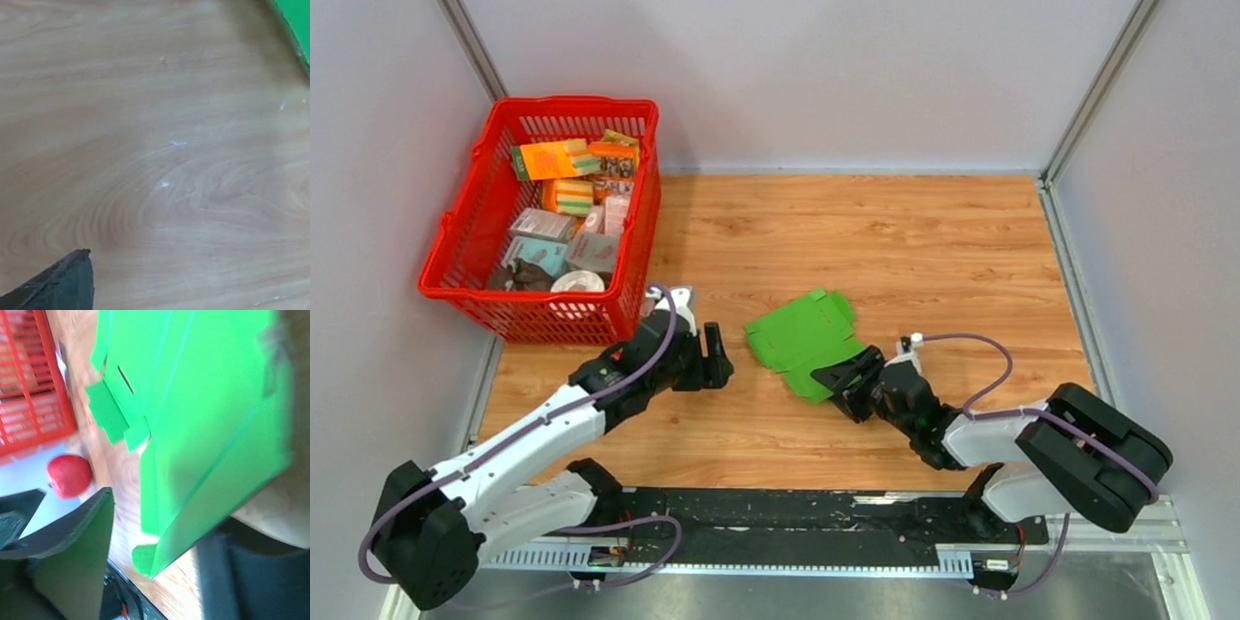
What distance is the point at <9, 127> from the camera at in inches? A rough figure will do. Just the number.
8

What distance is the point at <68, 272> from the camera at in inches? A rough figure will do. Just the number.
5

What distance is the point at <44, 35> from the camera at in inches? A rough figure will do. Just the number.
8

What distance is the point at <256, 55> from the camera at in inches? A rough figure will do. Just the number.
9

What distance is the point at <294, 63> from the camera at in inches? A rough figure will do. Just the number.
9

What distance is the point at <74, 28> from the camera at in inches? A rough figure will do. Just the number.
8

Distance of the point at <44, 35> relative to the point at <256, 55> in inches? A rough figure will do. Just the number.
4

